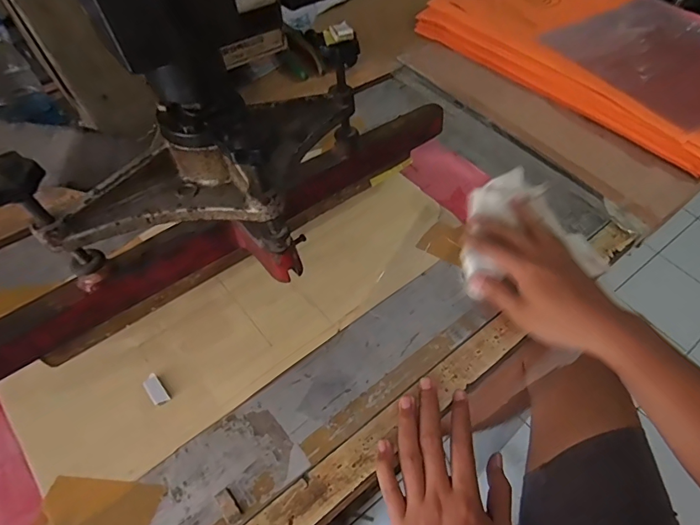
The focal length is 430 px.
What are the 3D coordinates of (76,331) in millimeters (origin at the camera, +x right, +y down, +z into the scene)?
(-207, 55, 363)

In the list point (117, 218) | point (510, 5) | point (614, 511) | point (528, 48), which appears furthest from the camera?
point (510, 5)

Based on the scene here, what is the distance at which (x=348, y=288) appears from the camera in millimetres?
448

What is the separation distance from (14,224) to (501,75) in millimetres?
677

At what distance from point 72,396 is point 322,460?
22.1cm

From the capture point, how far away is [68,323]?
356 millimetres

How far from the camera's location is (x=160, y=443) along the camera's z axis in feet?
1.210

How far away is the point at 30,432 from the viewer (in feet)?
1.262

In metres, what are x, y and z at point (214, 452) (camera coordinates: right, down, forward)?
(-0.108, 0.157, 0.362)

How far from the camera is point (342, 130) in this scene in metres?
0.423

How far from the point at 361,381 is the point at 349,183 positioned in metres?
0.199

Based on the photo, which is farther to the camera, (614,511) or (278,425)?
(614,511)

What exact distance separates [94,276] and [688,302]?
1.906 metres

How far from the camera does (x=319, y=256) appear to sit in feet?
1.563

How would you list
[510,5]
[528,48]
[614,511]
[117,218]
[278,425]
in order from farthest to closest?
[510,5] > [528,48] > [614,511] > [278,425] > [117,218]

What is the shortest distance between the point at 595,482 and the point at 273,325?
1.435 ft

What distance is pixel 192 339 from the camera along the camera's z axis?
1.396ft

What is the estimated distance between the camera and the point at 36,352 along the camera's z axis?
1.165 ft

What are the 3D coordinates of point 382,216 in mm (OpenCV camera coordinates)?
(41, -54, 514)

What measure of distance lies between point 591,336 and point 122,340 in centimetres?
42.8

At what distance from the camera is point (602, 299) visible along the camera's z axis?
37.1 centimetres

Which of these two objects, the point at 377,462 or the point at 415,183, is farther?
the point at 415,183
